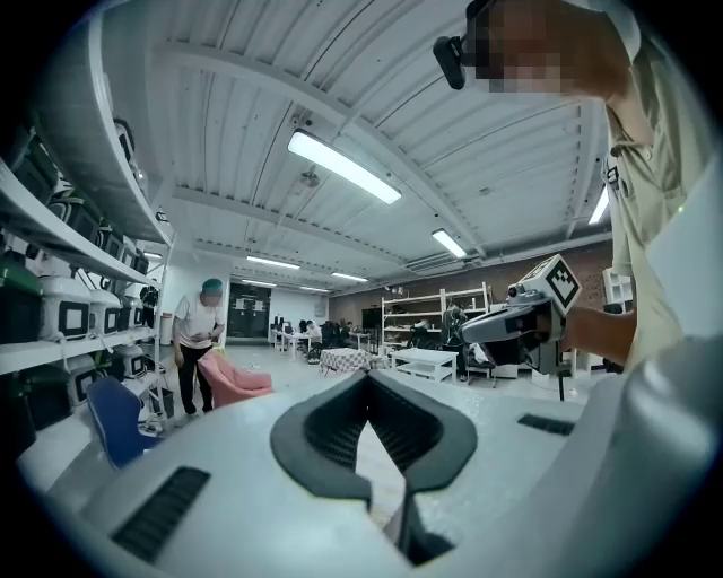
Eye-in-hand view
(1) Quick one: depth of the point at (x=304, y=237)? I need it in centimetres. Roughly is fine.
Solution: That's 338 cm.
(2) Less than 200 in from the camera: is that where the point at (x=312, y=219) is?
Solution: yes
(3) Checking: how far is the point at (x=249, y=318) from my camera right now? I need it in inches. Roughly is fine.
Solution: 196 in from the camera.
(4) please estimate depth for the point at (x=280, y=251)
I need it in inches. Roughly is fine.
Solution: Approximately 159 in.
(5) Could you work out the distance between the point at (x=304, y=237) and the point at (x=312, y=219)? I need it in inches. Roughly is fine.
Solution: Roughly 28 in in a straight line.
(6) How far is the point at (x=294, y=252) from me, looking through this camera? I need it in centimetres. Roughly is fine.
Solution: Its depth is about 410 cm.
